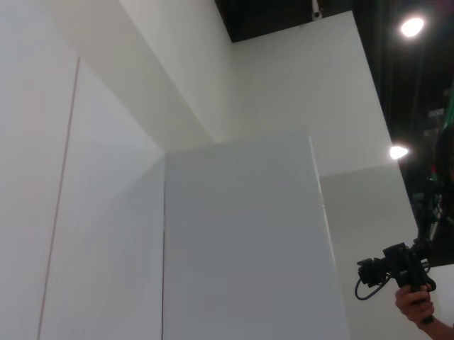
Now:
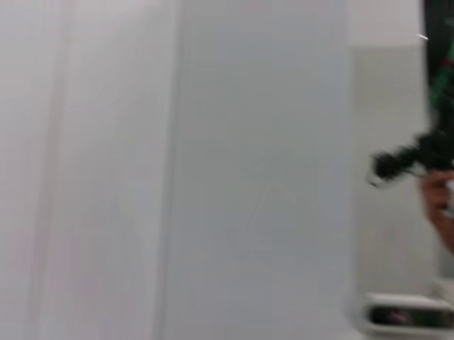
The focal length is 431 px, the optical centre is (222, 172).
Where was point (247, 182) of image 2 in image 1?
[235, 321]
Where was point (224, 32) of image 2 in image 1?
[194, 181]
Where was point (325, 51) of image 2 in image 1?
[287, 184]
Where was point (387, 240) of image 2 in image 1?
out of view
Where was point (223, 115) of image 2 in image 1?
[203, 256]
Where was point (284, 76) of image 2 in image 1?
[254, 212]
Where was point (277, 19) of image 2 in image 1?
[239, 163]
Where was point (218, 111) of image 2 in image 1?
[198, 253]
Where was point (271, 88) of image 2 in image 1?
[244, 224]
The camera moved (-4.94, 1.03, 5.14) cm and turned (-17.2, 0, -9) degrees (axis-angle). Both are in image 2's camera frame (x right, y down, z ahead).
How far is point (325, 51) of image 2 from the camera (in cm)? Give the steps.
Same point in image 1: (287, 184)
Lens distortion: small
Without the rotation = (287, 184) rotated by (17.2, 0, 9) degrees = (297, 63)
Shift in x = 297 - 325 = -28 px
Pixels from centre = 297 - 222 = 75 px
Depth = (focal length · move right - pixels from centre · move ahead) / shift = (431 · (-4.94) - 75 · 5.14) / (-28) = (-2129.14 - 385.5) / (-28) = -2514.64 / (-28) = 89.8 cm
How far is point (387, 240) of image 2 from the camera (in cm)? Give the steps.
Same point in image 1: out of view, so can't triangulate
Estimated depth ≈ 175.1 cm
